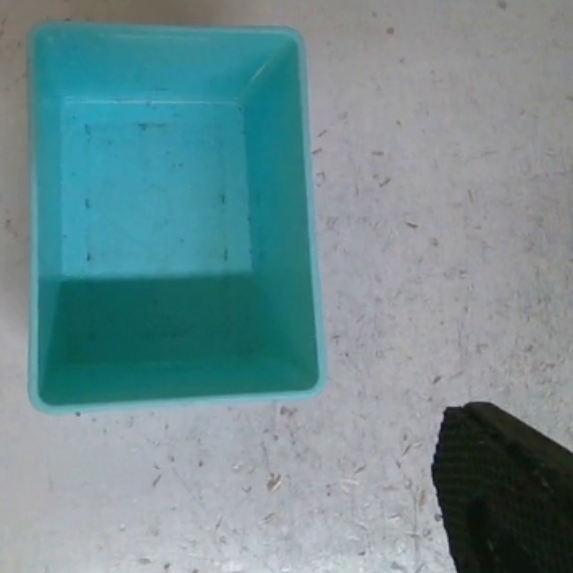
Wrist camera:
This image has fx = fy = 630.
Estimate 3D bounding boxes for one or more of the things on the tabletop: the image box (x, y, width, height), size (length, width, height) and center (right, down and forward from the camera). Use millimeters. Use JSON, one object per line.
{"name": "teal plastic bin", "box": [29, 23, 295, 389], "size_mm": [146, 108, 68], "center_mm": [-52, -30, 266]}

